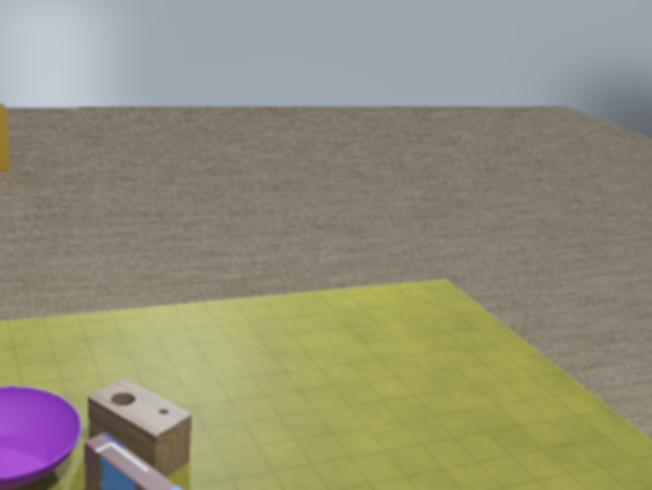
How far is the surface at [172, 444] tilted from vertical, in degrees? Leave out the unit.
0
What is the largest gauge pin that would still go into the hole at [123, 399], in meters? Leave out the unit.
0.022
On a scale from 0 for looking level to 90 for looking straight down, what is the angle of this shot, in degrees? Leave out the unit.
22
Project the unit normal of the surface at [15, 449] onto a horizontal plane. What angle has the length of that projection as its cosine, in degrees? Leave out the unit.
90
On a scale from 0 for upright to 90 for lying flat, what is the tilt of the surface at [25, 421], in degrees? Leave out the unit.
50
